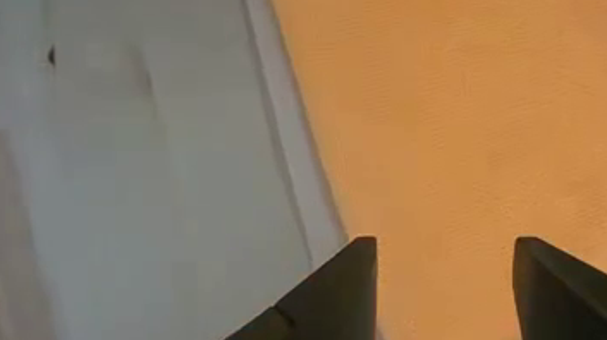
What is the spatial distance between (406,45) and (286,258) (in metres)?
0.104

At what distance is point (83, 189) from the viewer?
0.730ft

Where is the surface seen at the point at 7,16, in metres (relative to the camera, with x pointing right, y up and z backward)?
(-0.112, 0.060, -0.233)

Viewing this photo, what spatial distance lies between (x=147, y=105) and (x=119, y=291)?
7.1cm

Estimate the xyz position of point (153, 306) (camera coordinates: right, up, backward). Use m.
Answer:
(-0.054, -0.050, -0.216)

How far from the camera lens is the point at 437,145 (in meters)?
0.231

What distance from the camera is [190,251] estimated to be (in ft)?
0.721

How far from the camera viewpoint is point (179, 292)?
0.217 metres

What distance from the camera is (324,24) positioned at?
237mm

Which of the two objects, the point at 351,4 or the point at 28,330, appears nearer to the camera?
the point at 28,330

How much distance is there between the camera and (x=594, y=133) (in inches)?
9.23

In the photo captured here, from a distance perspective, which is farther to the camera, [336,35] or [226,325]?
[336,35]

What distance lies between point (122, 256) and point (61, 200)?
0.102 feet

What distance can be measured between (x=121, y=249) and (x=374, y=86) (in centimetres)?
11.7

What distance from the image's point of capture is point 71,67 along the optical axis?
0.755 feet

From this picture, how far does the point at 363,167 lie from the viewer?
22.8 centimetres

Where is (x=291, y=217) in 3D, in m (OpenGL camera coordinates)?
(-0.004, -0.018, -0.223)

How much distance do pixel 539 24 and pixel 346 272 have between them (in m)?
0.203

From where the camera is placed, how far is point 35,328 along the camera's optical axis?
21.4cm

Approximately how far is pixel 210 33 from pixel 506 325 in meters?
0.170
